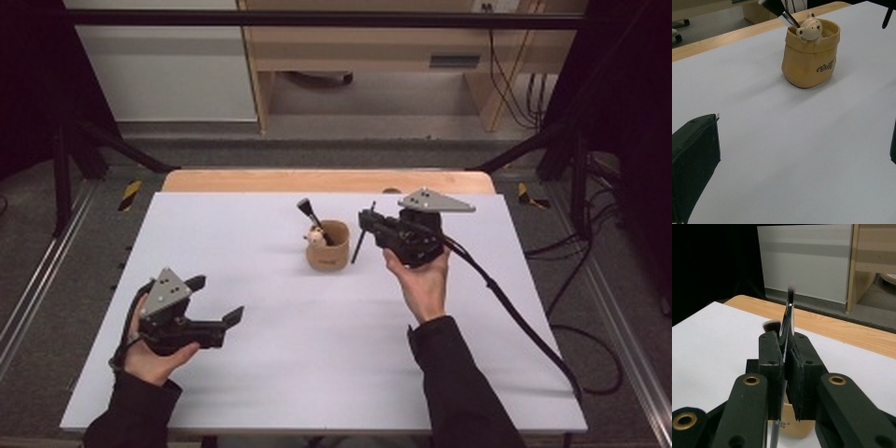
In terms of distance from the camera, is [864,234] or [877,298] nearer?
[864,234]

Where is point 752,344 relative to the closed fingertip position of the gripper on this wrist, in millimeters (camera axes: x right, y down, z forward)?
(-64, 12, 314)

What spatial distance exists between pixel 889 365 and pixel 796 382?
1.045 feet

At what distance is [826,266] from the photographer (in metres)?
1.449

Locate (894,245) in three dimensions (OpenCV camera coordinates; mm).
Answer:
(626, -519, 1216)

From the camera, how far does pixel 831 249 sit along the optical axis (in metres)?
1.367

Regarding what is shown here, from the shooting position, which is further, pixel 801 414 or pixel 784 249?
pixel 784 249

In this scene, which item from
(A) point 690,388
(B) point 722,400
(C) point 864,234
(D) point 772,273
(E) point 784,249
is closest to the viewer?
(B) point 722,400

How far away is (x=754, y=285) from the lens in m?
1.576

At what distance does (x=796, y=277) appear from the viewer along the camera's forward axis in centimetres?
161.1

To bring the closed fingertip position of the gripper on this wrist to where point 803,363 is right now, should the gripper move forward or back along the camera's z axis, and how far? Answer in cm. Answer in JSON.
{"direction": "back", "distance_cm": 3.4}

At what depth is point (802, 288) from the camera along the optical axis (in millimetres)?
1647

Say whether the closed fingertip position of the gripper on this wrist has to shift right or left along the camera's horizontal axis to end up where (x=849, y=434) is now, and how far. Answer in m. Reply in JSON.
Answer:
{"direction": "right", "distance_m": 0.019}

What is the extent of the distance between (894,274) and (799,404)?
145.2cm

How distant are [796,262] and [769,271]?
270 millimetres

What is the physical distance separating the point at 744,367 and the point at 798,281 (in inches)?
53.51

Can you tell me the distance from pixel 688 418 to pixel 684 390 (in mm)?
332

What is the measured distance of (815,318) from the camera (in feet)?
1.684

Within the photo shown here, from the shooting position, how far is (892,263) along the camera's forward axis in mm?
1280

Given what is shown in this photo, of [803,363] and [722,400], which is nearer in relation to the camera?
[803,363]

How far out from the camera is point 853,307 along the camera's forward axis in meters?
1.630

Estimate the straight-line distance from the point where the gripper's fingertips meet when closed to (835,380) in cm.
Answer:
4.4

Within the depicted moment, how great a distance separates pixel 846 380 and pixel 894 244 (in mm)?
1399

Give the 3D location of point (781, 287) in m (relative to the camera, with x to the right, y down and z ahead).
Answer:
(-0.024, -0.418, 1.737)

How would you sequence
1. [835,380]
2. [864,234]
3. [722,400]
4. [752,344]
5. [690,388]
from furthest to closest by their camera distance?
[864,234]
[752,344]
[690,388]
[722,400]
[835,380]

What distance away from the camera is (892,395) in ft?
1.009

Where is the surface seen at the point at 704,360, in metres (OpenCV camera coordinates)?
(-0.164, 0.051, 0.401)
